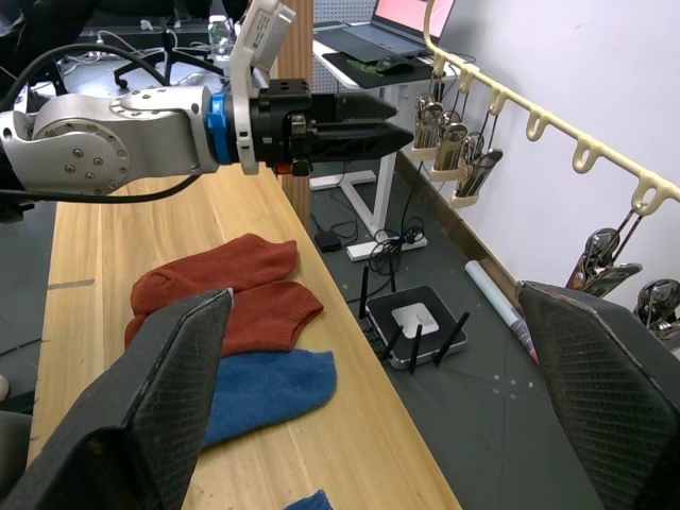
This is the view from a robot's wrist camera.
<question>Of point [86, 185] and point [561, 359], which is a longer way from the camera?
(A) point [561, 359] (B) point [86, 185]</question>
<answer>(B)</answer>
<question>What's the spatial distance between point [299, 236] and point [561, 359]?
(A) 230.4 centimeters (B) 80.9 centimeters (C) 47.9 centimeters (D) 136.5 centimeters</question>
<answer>(C)</answer>
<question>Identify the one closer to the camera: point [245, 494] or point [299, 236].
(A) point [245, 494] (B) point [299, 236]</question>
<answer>(A)</answer>
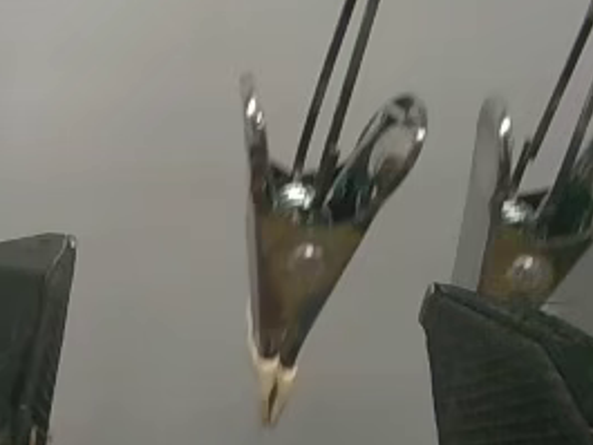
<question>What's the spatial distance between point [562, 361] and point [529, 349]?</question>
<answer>0.4 centimeters.</answer>
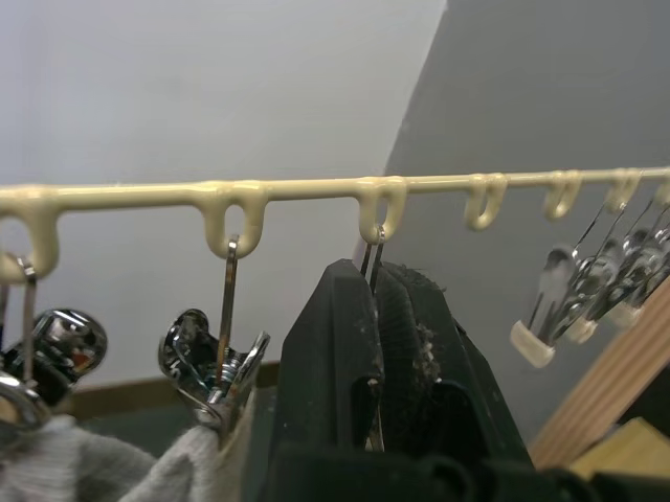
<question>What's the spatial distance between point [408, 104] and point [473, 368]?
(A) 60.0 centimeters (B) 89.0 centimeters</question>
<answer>(B)</answer>
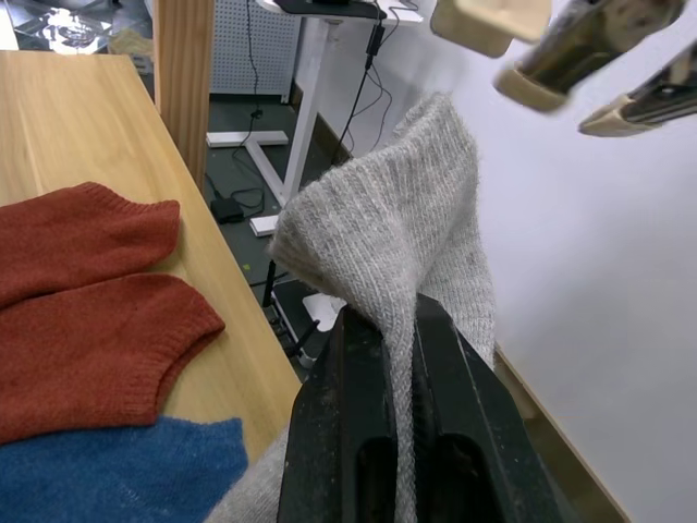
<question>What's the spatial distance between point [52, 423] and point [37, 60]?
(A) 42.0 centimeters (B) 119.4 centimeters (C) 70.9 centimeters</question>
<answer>(A)</answer>
